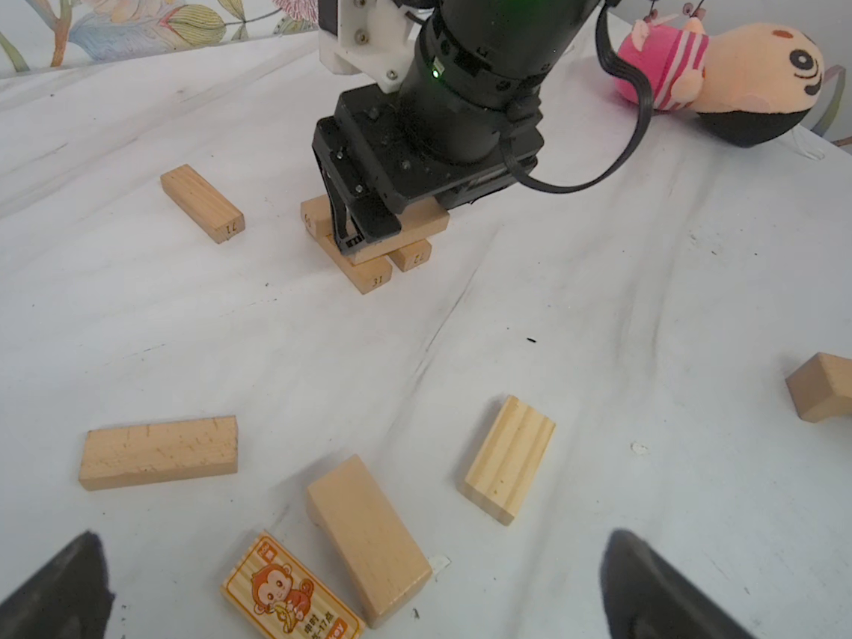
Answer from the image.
> After a horizontal flip of the image, would the monkey-print block at (291, 612) sit on the right side of the ridged block at (508, 456)?
A. no
B. yes
B. yes
> Using pixel coordinates with the origin at the top-left corner, does the tower have a smaller x value than the ridged block at (508, 456)?
A. no
B. yes
B. yes
> Would the monkey-print block at (291, 612) sit on the right once the photo is rotated through 180 degrees?
A. yes
B. no
A. yes
> If a depth cutoff kept only the closer of the tower and the monkey-print block at (291, 612), would the tower be cut out?
A. yes
B. no
A. yes
